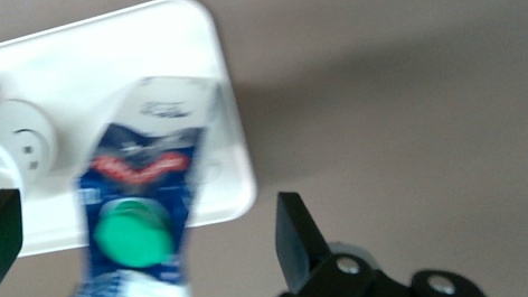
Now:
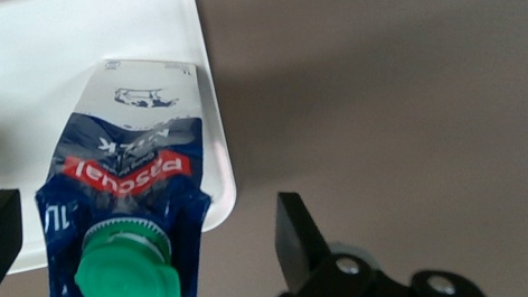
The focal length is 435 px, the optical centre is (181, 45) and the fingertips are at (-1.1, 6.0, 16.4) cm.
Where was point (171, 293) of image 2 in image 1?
[164, 249]
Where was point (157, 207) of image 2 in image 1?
[161, 192]
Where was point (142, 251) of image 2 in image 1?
[146, 221]
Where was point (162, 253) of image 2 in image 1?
[160, 223]
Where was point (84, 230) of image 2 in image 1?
[109, 205]
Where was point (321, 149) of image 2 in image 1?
[333, 152]
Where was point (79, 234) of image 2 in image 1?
[106, 208]
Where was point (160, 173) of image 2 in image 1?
[165, 168]
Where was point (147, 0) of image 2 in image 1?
[174, 27]
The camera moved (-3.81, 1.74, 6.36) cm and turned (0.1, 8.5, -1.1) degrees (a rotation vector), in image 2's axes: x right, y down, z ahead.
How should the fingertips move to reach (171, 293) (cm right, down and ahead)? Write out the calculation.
Same point in image 1: (164, 249)
Lens distortion: small
Without the rotation = (164, 249) rotated by (-0.1, -8.5, 1.1) degrees = (94, 253)
Shift in x = 94 - 171 = -77 px
Pixels from centre = 94 - 181 = -87 px
Depth = (focal length · move right - pixels from centre · move ahead) / shift = (435 · (-3.81) - (-87) · 6.36) / (-77) = (-1657.35 - (-553.32)) / (-77) = -1104.03 / (-77) = 14.3 cm
Right of the camera = (x - centre x) · depth / focal length = (171 - 181) · 14.3 / 435 = -0.3 cm
Down from the camera = (y - centre y) · depth / focal length = (293 - 45) · 14.3 / 435 = 8.2 cm
Offset = (right, down, depth) - fingertips = (-0.3, 8.2, 14.3) - (-1.1, 6.0, 16.4) = (0.8, 2.2, -2.1) cm
Between the fingers? no
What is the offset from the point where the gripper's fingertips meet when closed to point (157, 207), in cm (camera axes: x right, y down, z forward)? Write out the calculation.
Same point in image 1: (161, 192)
Lens distortion: small
Without the rotation = (161, 192) rotated by (-0.1, -8.5, 1.1) degrees = (92, 195)
Shift in x = 92 - 157 = -65 px
Pixels from centre = 92 - 181 = -89 px
Depth = (focal length · move right - pixels from centre · move ahead) / shift = (435 · (-3.81) - (-89) · 6.36) / (-65) = (-1657.35 - (-566.04)) / (-65) = -1091.31 / (-65) = 16.8 cm
Right of the camera = (x - centre x) · depth / focal length = (157 - 181) · 16.8 / 435 = -0.9 cm
Down from the camera = (y - centre y) · depth / focal length = (207 - 45) · 16.8 / 435 = 6.3 cm
Offset = (right, down, depth) - fingertips = (-0.9, 6.3, 16.8) - (-1.1, 6.0, 16.4) = (0.2, 0.3, 0.4) cm
Between the fingers? yes
